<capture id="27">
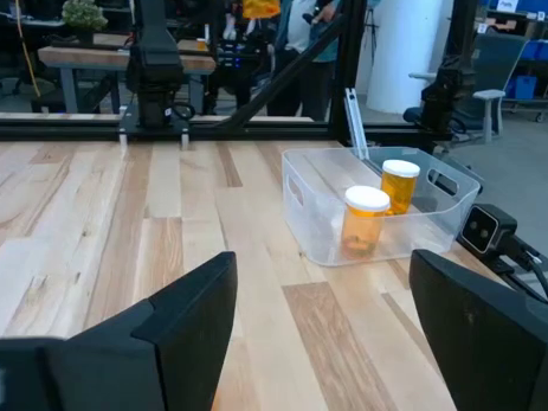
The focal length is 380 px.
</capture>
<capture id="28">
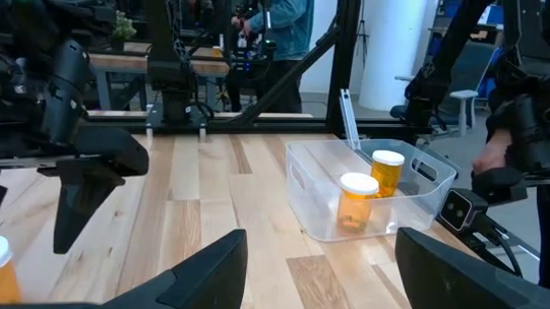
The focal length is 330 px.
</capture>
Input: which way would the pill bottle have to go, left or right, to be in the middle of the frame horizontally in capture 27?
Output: left
